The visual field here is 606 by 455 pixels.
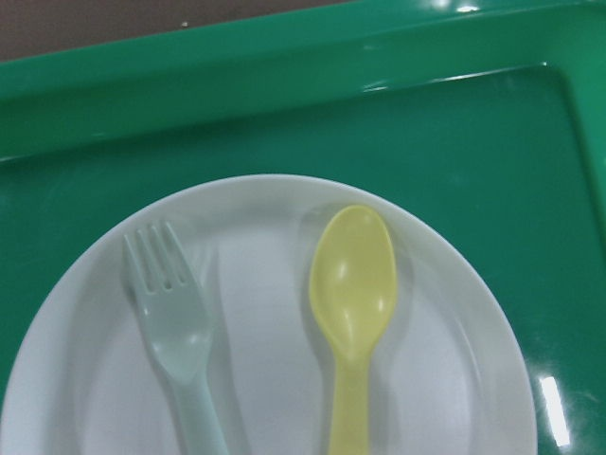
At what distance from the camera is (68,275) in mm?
153

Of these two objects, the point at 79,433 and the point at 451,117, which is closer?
the point at 79,433

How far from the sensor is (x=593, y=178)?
0.615 ft

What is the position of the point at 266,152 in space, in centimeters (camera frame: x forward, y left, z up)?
(18.5, 1.5, 3.2)

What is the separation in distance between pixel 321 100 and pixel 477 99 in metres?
0.07

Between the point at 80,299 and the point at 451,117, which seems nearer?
the point at 80,299

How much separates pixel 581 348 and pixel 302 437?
0.12 metres

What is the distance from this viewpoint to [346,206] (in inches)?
6.61

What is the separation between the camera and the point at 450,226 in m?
0.18

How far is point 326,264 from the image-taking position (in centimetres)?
16.7

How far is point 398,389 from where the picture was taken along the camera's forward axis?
0.17 meters

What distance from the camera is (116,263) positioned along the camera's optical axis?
0.16m

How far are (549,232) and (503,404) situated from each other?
2.90 inches

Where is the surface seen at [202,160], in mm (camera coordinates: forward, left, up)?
(183, 42, 29)

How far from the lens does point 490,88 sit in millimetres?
190

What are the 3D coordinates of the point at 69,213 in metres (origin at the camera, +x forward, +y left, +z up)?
(0.179, 0.095, 0.006)

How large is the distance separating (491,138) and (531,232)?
43mm

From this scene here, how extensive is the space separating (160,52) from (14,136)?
69 mm

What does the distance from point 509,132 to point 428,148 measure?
0.119 ft

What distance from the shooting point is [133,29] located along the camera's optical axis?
0.619 ft

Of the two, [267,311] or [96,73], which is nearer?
[96,73]
